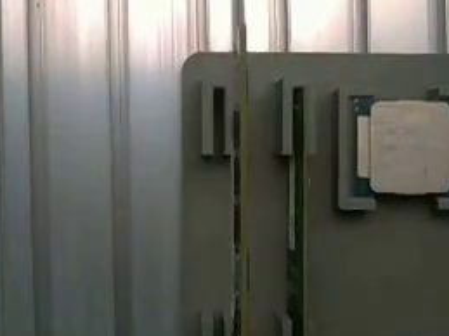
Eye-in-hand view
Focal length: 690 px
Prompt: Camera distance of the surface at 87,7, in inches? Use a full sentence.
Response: Relative to the camera, the surface at 87,7 sits at a depth of 13.1 in.

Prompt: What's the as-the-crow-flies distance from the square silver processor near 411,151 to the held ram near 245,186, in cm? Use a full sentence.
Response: The estimated distance from the held ram near 245,186 to the square silver processor near 411,151 is 7.9 cm.

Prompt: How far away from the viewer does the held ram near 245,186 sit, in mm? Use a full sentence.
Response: The depth of the held ram near 245,186 is 325 mm.

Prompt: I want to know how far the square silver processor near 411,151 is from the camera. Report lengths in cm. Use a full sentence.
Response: From where the picture was taken, the square silver processor near 411,151 is about 32.0 cm away.

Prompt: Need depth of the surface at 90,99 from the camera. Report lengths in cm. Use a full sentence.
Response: The surface at 90,99 has a depth from the camera of 33.2 cm.

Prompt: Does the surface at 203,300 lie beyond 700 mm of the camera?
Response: nope

